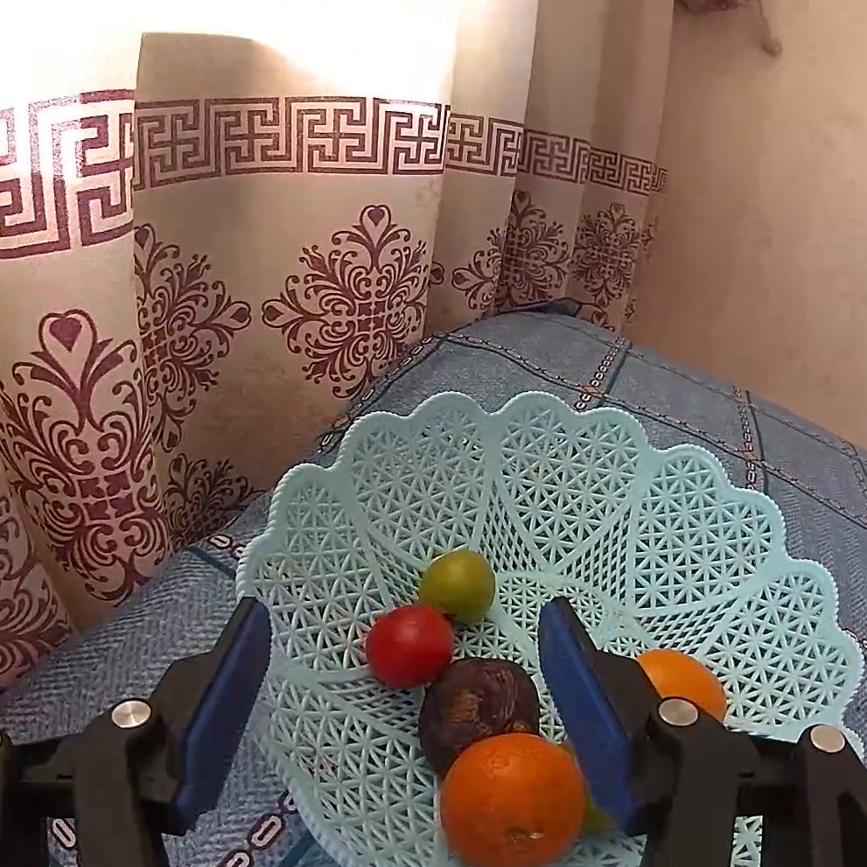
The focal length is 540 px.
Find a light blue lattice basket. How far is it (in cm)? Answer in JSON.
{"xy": [660, 553], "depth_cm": 22.1}
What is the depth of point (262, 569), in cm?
15.4
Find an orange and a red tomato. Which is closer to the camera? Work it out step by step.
Orange: at (515, 789), depth ≈ 10.9 cm
Red tomato: at (413, 639), depth ≈ 16.7 cm
Compare the depths: 10.9 < 16.7
Answer: orange
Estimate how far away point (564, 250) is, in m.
0.54
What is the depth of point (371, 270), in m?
0.33
